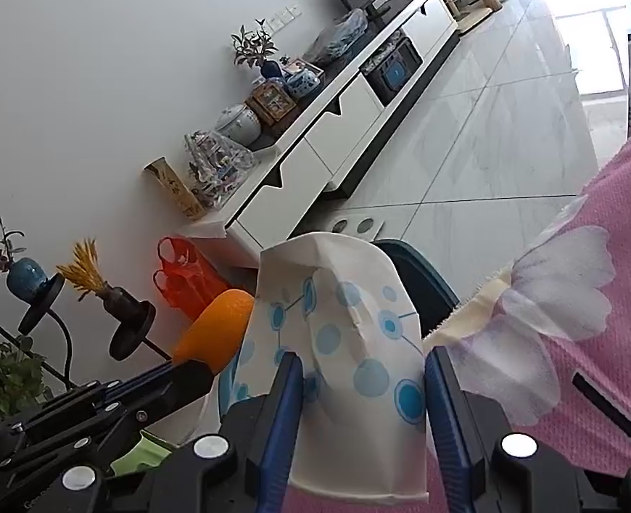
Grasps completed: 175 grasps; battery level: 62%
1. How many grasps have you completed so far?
I have completed 175 grasps so far.
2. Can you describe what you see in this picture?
My gripper's jaws are around a cream-coloured item with blue dots in a tilted view of a room, with a low white cabinet, a pale tiled floor and a pink floral fabric nearby.
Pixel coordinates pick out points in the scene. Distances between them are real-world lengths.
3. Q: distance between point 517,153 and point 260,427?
Looks like 59.9in.
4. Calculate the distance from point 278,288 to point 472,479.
Somewhere around 3.6in.
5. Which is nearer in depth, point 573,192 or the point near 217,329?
Going with the point near 217,329.
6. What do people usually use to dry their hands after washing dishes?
A towel
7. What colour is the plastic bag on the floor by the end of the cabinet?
Red-orange
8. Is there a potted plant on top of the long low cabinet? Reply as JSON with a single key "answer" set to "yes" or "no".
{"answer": "yes"}
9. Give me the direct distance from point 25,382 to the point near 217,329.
Looks like 51.4in.
